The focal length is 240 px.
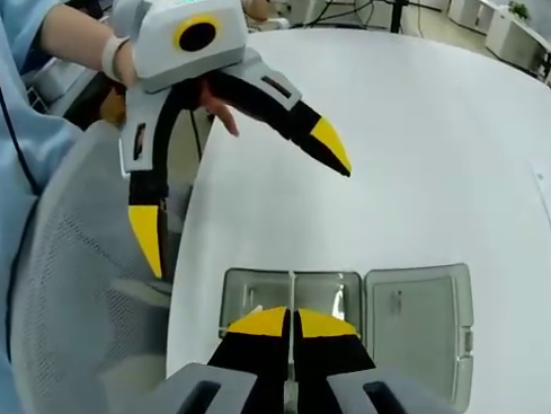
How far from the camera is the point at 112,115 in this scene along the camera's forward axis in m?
1.286

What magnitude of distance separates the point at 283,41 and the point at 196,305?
1.876 feet

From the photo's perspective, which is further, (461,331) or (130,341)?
(130,341)

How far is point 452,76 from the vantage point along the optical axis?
36.0 cm

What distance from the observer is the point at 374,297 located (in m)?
0.182

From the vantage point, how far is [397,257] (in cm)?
22.2

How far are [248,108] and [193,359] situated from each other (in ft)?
0.809

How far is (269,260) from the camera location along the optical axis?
0.800 feet

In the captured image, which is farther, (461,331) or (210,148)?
(210,148)

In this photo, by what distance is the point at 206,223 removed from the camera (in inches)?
10.80

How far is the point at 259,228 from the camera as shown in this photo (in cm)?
26.2

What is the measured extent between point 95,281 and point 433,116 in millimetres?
524

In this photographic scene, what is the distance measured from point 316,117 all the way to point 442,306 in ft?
0.667

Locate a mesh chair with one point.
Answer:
[78,300]

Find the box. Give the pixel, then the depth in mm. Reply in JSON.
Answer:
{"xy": [251, 292], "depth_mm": 229}

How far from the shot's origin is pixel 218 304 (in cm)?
22.9

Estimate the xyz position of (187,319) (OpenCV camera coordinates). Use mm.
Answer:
(-96, 120, 224)

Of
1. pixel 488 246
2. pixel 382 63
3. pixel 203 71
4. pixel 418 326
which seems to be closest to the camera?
pixel 203 71

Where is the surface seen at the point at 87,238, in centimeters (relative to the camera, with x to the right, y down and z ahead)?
(-20.6, 3.5, 19.9)
